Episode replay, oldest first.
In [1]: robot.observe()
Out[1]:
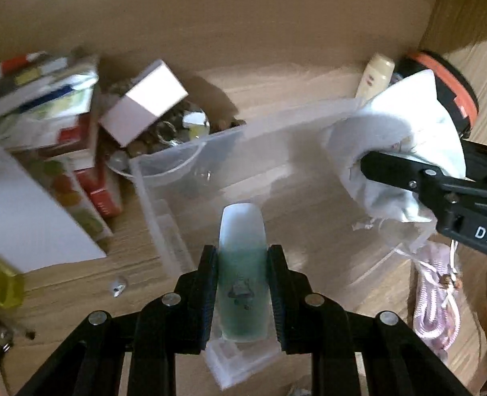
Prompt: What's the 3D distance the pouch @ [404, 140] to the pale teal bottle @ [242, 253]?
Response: 0.11 m

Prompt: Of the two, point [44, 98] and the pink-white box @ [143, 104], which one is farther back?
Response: The pink-white box @ [143, 104]

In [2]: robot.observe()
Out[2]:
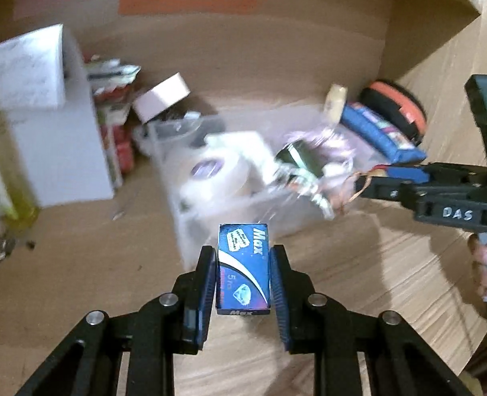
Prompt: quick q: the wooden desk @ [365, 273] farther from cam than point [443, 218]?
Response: Yes

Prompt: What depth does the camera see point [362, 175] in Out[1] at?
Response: 0.14 m

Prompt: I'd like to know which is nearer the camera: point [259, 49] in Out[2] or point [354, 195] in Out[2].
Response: Point [354, 195] in Out[2]

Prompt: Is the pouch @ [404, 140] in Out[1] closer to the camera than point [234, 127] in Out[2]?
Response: Yes

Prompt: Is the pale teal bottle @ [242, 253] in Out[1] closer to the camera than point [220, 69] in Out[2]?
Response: Yes

